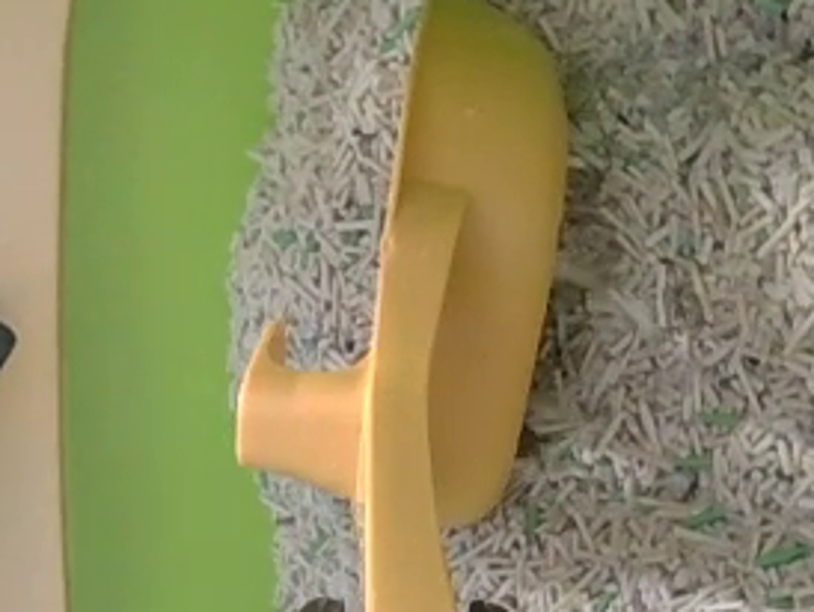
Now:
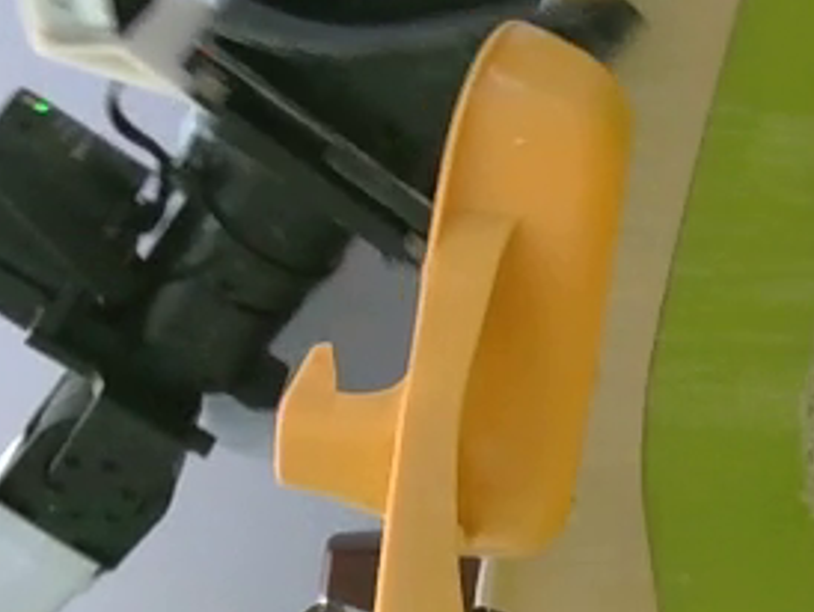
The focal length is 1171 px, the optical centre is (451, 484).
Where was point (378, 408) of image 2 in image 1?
moved
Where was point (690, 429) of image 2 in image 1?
out of view
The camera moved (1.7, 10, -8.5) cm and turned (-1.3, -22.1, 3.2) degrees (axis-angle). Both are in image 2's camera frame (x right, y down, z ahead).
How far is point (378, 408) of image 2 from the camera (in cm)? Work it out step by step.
Match in image 1: it moved, so can't triangulate
Depth ≈ 17.8 cm
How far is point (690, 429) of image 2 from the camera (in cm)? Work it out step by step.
Match in image 1: out of view, so can't triangulate
Depth ≈ 43.2 cm
